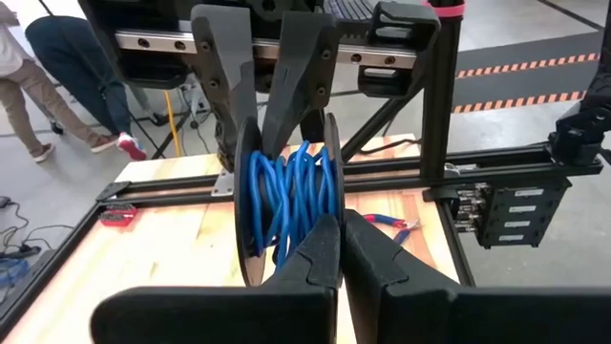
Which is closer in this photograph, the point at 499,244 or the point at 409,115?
the point at 499,244

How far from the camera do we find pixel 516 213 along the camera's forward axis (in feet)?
1.97

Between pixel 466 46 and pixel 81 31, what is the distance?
3.03m

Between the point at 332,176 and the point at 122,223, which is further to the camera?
the point at 122,223

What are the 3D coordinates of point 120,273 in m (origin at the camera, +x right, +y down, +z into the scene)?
(-0.344, 0.182, 0.564)

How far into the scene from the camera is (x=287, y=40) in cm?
15.2

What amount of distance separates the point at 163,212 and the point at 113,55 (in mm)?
561

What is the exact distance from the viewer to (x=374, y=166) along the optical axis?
636mm

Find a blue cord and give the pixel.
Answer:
[287, 195]

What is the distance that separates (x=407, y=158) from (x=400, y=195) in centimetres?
9.0

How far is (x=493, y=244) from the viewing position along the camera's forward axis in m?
0.66

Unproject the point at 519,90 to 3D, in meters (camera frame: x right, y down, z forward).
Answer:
(1.457, -0.581, 2.105)

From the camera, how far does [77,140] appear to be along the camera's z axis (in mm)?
2807

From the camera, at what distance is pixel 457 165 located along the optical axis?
61.5cm

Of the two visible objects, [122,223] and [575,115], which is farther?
[122,223]

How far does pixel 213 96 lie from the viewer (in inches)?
7.07

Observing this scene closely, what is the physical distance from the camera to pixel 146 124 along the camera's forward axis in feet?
8.96

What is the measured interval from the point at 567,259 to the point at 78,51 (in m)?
2.87
